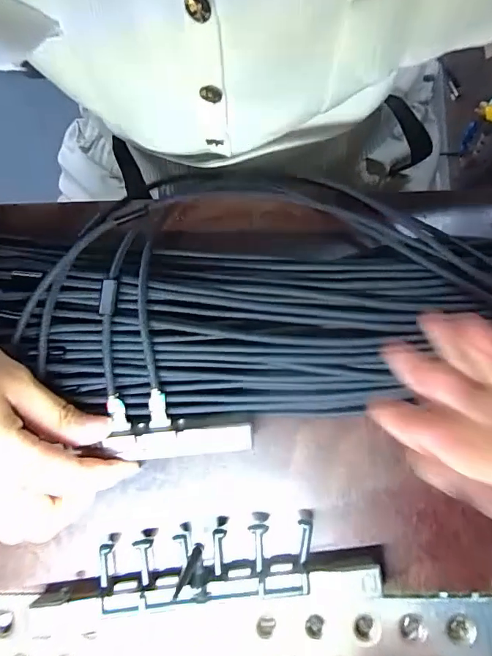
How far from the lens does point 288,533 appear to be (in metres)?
0.25

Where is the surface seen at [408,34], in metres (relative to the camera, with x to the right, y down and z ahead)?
(0.076, -0.137, 0.208)

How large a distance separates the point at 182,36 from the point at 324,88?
8.4 cm

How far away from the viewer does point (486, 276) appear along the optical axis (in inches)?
9.43

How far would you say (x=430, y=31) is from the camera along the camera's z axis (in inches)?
8.24

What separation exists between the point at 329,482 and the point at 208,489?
2.71 inches

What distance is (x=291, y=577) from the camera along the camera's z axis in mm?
227

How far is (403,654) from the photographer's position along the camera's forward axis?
23.4 cm

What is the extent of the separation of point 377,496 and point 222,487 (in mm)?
86

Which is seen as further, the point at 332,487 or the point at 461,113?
the point at 461,113

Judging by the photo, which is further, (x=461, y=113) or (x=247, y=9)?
(x=461, y=113)

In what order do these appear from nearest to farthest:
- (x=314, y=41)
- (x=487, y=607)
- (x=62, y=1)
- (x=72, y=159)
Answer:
(x=62, y=1) → (x=314, y=41) → (x=487, y=607) → (x=72, y=159)

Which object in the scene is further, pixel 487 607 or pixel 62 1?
pixel 487 607

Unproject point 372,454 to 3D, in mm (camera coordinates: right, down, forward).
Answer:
(71, 71, 251)

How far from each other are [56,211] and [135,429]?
0.485 feet

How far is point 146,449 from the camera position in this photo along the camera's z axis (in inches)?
9.62

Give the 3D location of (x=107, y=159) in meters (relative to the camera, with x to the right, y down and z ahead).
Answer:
(-0.139, -0.169, 0.451)

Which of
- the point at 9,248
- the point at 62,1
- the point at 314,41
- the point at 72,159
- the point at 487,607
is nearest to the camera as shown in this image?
the point at 62,1

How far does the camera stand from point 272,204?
0.28 metres

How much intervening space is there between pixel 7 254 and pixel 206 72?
15.6cm

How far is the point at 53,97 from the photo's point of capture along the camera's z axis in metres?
0.62

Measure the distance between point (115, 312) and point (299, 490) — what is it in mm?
141

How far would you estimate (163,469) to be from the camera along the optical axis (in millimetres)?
256
